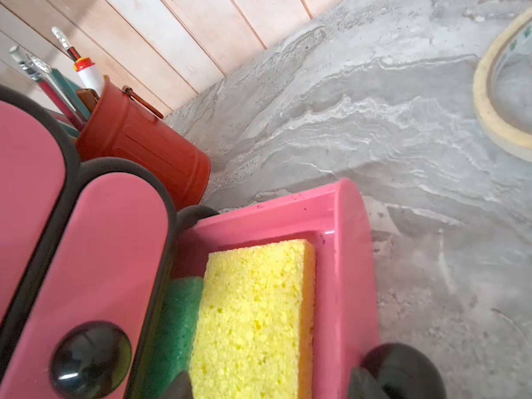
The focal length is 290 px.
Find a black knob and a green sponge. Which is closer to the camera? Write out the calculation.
Black knob: at (92, 356), depth ≈ 12.2 cm
Green sponge: at (182, 299), depth ≈ 19.5 cm
Comparison: 12.2 < 19.5
Closer to the camera: black knob
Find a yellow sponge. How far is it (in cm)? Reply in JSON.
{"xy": [252, 349], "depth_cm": 16.0}
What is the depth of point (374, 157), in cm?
19.0
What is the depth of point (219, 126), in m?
0.342
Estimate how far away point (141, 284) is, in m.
0.163
